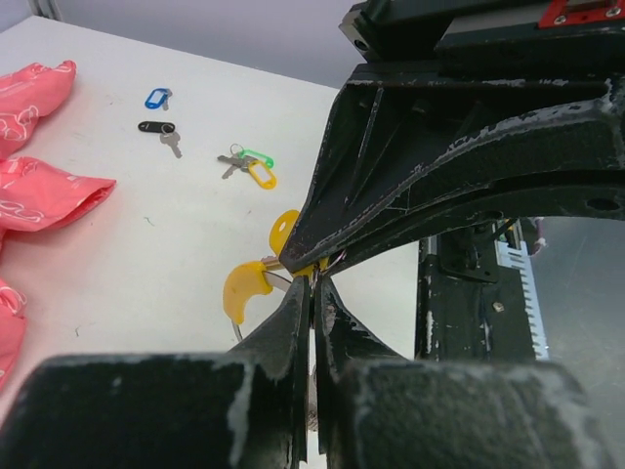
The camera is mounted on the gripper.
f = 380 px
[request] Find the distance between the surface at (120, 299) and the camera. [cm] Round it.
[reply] Approx. 36cm.
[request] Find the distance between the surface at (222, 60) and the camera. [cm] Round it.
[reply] Approx. 71cm.
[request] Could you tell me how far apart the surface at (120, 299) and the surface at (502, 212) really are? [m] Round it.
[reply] Approx. 0.35m.
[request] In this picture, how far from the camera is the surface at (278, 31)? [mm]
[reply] Approx. 661mm.
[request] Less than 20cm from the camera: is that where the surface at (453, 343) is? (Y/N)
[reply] N.
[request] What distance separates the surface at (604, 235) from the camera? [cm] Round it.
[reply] Approx. 52cm.
